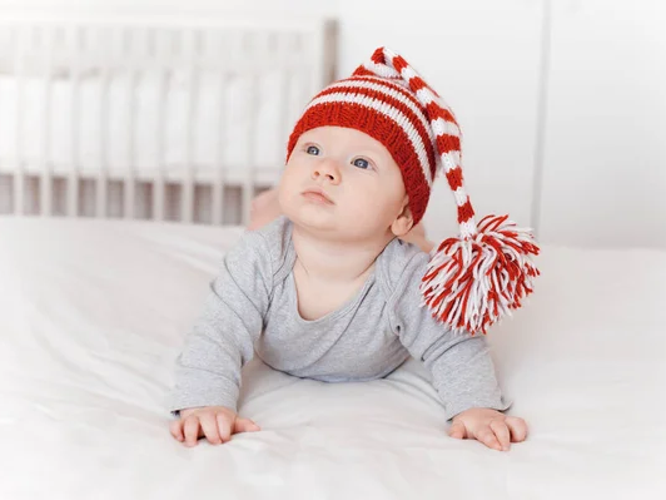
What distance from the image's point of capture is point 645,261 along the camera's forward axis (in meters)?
1.40

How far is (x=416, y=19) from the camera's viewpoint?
2619mm

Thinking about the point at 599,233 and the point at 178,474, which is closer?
the point at 178,474

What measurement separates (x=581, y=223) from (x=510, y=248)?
162 centimetres

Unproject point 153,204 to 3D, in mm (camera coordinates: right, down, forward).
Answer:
(-617, -155, 3068)

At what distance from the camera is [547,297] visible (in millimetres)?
1283

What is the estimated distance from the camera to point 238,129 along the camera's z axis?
8.24ft

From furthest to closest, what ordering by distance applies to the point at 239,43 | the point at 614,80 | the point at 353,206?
1. the point at 239,43
2. the point at 614,80
3. the point at 353,206

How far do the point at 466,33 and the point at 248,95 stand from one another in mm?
663

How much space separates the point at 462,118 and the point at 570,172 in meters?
0.34

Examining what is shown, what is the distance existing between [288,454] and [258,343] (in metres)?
0.31

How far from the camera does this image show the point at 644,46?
7.81 ft

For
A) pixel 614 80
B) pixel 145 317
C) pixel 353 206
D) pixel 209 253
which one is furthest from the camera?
pixel 614 80

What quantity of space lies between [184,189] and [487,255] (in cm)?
175

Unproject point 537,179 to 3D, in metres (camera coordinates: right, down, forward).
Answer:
(0.59, -0.20, 2.57)

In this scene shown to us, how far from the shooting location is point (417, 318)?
1.06 m

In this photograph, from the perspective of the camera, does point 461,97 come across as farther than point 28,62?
No

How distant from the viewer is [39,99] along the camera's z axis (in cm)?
261

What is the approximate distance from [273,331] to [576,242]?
165 centimetres

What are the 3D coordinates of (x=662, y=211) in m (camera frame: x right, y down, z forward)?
(0.87, -0.10, 2.32)

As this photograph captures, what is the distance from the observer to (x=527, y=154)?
2.57 m

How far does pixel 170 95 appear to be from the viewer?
2.55m
